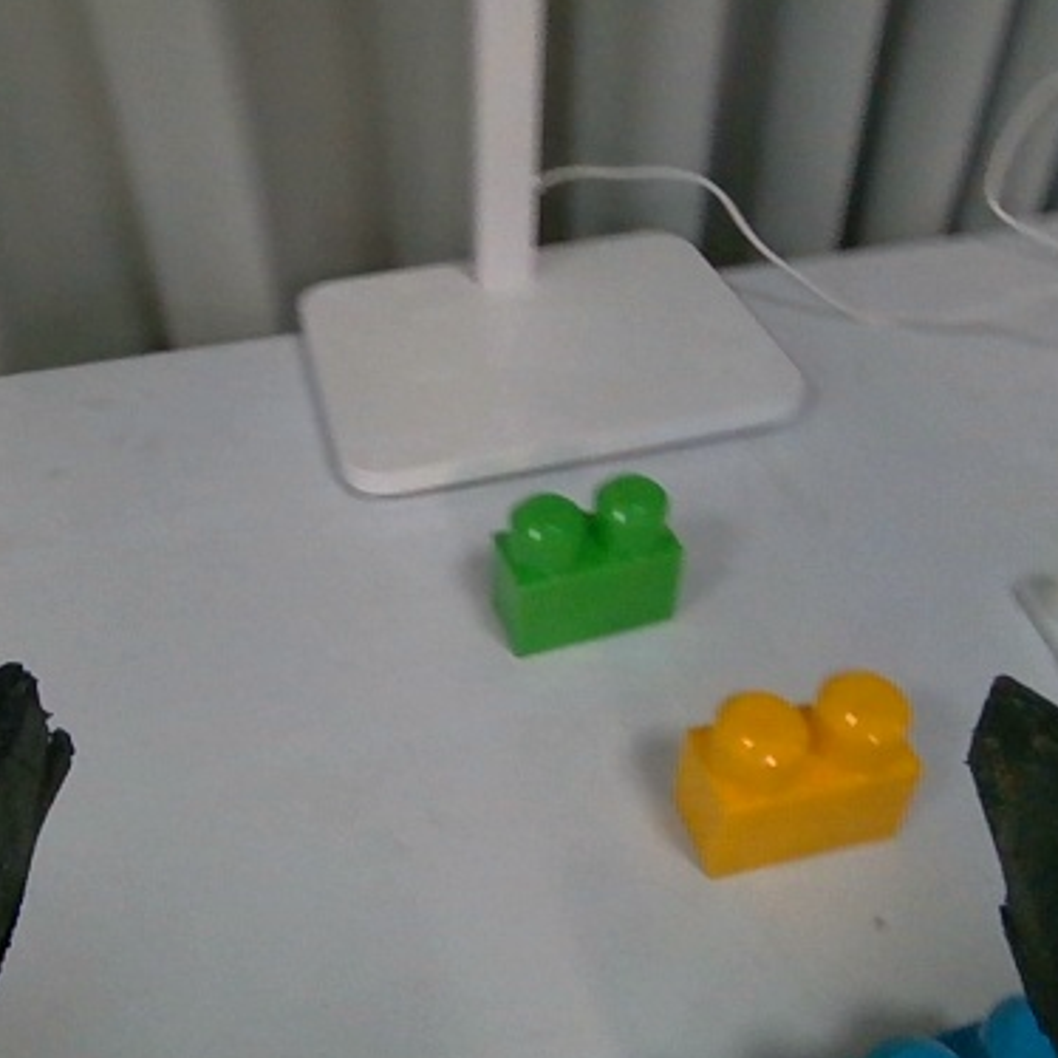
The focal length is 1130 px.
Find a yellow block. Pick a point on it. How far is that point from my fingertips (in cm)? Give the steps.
Where the fingertips would meet: at (506, 705), depth ≈ 10.2 cm
Yellow block: at (801, 770), depth ≈ 33.0 cm
Ahead = object depth − fingertip depth = 33.0 − 10.2 = 22.8 cm
Right of the fingertips ≈ 11.0 cm
Down from the fingertips ≈ 6.1 cm
Total distance = √(ahead² + right² + down²) = √(22.8² + 11.0² + 6.1²) = 26.0 cm
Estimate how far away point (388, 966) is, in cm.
34.0
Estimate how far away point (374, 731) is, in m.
0.410
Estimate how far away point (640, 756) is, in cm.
39.2
